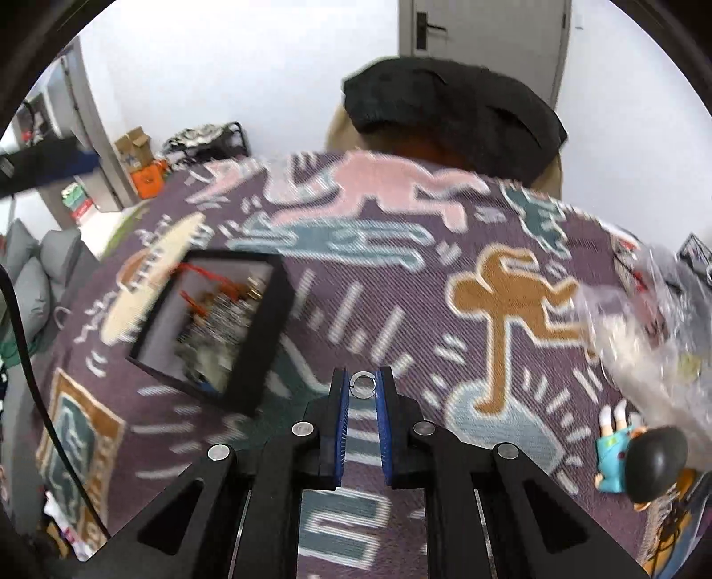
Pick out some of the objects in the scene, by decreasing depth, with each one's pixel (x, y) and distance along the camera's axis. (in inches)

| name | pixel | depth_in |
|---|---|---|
| orange box | [148, 181] | 67.7 |
| black jacket | [503, 129] | 15.5 |
| black open box | [153, 350] | 7.0 |

